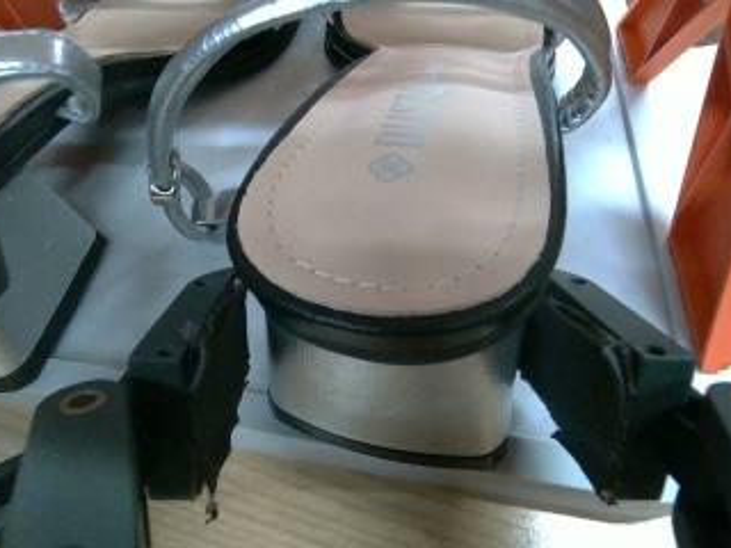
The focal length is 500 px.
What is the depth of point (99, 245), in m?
0.15
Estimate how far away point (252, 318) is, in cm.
11.4
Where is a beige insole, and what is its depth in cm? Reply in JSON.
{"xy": [394, 211], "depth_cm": 7.4}
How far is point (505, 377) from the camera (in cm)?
8.0
